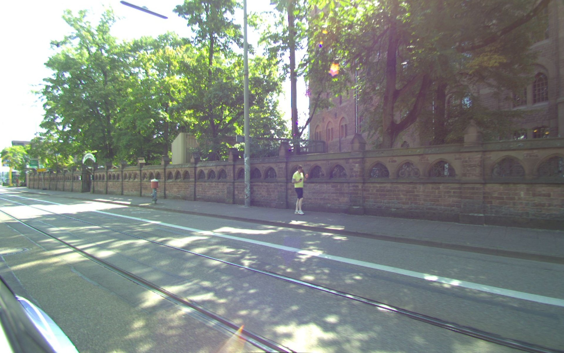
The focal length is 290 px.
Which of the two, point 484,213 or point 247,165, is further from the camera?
point 247,165

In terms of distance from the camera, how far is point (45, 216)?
11.9 meters

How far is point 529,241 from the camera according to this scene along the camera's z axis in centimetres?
617

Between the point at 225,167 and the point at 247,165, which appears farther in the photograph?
the point at 225,167

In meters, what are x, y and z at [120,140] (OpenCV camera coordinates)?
(-16.02, -3.45, 29.85)

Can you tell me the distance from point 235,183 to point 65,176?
31159 millimetres

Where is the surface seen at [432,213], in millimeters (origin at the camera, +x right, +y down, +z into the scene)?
(4694, 1113, 8899)

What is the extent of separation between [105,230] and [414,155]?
9566 millimetres

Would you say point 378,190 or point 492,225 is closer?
point 492,225

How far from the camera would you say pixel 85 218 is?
11.2 m

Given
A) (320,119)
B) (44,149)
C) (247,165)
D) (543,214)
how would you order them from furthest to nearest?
(44,149), (320,119), (247,165), (543,214)

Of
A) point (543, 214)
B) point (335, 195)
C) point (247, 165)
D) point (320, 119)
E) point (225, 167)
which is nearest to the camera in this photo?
point (543, 214)

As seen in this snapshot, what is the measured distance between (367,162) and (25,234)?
1045cm

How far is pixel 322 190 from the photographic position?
453 inches

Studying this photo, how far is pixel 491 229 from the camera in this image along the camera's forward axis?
24.0 ft

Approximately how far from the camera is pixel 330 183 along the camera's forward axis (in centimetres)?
1123

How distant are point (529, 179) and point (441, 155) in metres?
2.13

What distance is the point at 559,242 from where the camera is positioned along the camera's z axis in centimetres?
599

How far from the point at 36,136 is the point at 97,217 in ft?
167

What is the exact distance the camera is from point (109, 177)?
1041 inches

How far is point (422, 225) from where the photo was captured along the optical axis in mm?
8176

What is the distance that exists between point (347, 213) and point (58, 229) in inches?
362

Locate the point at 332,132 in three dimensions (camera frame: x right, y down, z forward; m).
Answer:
(6.93, -5.28, 36.91)
